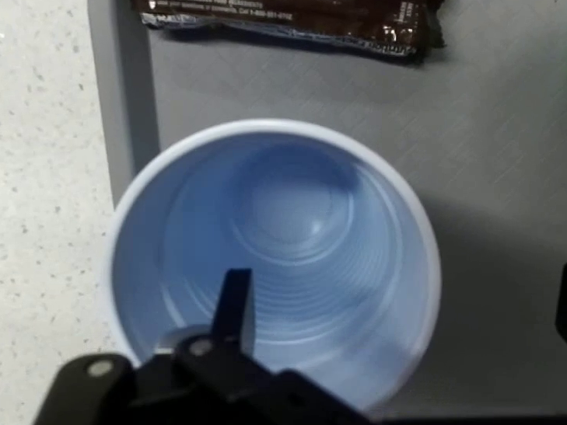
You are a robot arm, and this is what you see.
Can you see whether the point at (15, 421) or the point at (393, 76) is farther from the camera?
[1] the point at (393, 76) [2] the point at (15, 421)
Answer: 2
Can you see whether the point at (345, 40) or the point at (13, 332) is farther from the camera?
[1] the point at (345, 40) [2] the point at (13, 332)
Answer: 2
Estimate depth: the point at (8, 137).
[1] 26.3 centimeters [2] 13.9 centimeters
Answer: 1
distance camera the point at (463, 96)
[1] 15.2 centimeters [2] 25.1 centimeters
Answer: 2
Give me the depth of the point at (310, 5).
[1] 22.9 centimeters [2] 46.0 centimeters
Answer: 1
